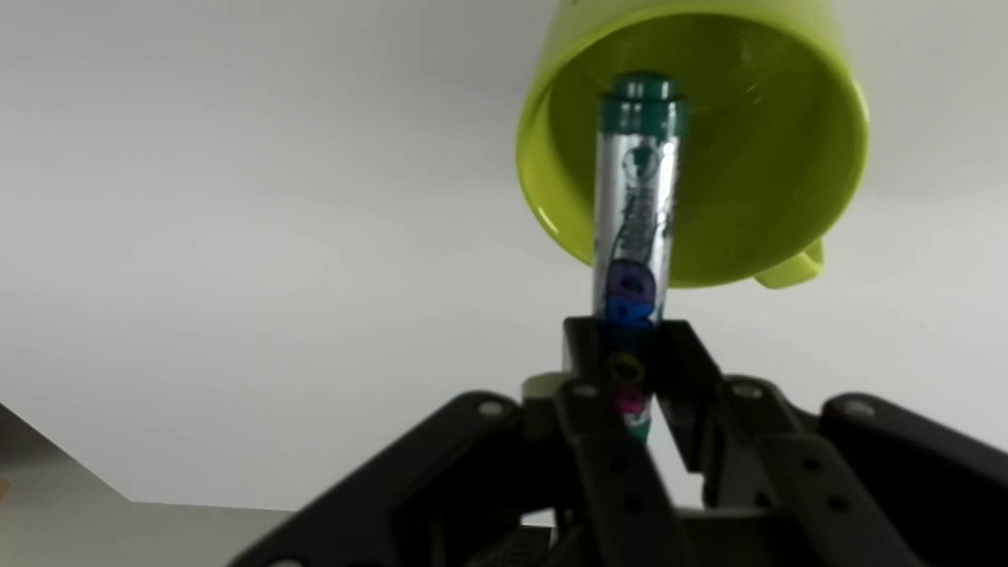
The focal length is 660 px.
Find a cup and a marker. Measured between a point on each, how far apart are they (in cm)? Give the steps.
Cup: at (763, 149), depth: about 21.7 cm
Marker: at (642, 109), depth: about 14.0 cm
Gap across the image: about 5.5 cm
Depth gap = 21.7 - 14.0 = 7.7 cm
Straight-line distance = sqrt(gap across the image^2 + depth gap^2) = sqrt(5.5^2 + 7.7^2) = 9.5 cm
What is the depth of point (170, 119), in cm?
31.1
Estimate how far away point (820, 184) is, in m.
0.188
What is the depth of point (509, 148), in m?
0.291
